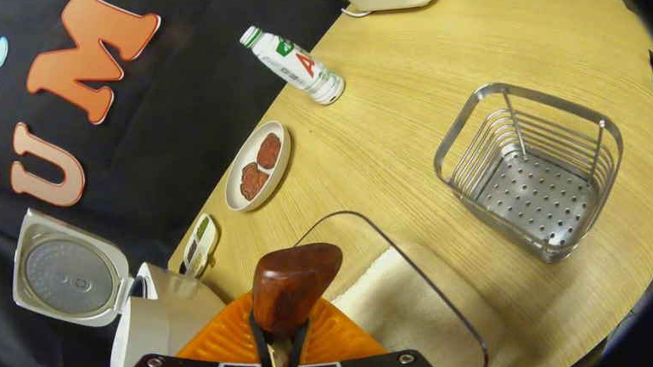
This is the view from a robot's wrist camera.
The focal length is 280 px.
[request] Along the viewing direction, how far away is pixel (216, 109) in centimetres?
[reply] 70.4 cm.
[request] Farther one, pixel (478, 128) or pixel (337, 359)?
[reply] Pixel (478, 128).
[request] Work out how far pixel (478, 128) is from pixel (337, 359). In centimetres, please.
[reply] 24.5 cm.
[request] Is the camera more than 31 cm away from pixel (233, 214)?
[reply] Yep.
